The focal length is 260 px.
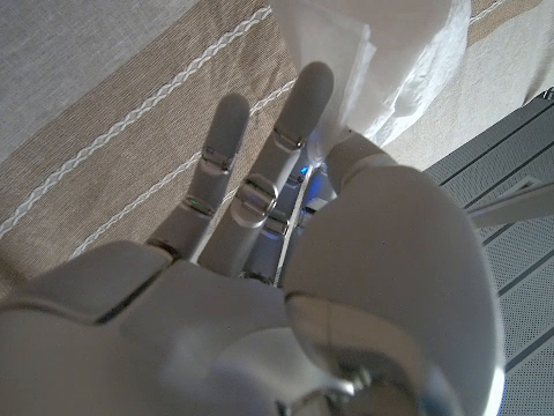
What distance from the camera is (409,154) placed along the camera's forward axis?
0.707 metres

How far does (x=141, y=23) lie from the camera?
14.27 inches

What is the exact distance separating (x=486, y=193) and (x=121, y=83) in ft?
5.460

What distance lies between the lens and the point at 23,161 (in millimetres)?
390

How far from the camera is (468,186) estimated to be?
1.401 metres

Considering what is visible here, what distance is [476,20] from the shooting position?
0.550 metres

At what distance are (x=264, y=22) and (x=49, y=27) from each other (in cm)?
27.4

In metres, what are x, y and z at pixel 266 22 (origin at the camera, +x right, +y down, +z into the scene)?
(-0.016, -0.264, 0.409)

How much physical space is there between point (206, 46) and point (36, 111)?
242 millimetres

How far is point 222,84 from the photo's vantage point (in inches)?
17.38

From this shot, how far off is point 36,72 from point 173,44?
0.170 m

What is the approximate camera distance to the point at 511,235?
45.85 inches

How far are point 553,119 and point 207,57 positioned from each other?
204.1cm

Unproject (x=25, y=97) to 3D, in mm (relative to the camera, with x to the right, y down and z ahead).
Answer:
(-323, -131, 356)

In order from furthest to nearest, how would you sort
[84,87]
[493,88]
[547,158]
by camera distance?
[547,158]
[493,88]
[84,87]

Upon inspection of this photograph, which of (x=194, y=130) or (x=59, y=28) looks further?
(x=194, y=130)

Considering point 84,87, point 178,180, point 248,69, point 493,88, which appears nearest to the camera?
point 84,87

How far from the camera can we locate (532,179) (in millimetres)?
1296

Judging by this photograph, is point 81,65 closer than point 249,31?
Yes

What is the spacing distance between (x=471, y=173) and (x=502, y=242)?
1.433 ft

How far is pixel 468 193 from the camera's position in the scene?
1.377m

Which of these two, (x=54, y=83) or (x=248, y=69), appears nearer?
(x=54, y=83)

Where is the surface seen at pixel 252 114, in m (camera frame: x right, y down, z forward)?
(-0.045, -0.160, 0.489)
